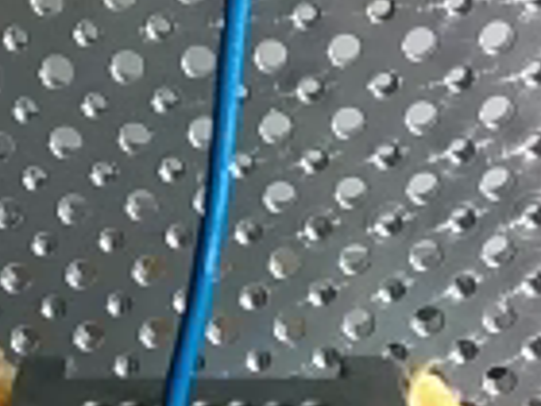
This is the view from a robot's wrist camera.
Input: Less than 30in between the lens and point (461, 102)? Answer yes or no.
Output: yes
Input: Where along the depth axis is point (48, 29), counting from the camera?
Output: 318mm
